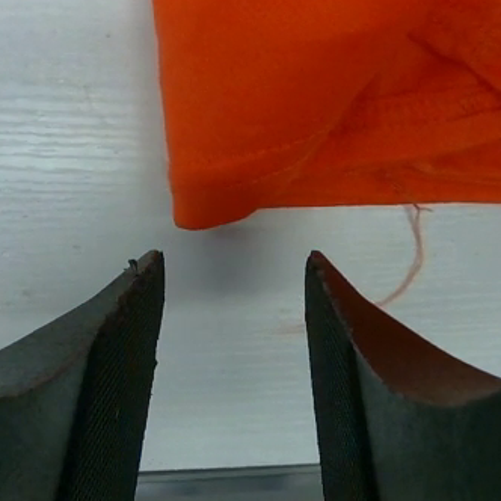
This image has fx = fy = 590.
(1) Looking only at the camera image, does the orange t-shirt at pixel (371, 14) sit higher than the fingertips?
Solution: yes
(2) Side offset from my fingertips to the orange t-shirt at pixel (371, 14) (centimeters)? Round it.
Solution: 3 to the right
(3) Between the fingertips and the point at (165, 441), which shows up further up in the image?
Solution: the fingertips
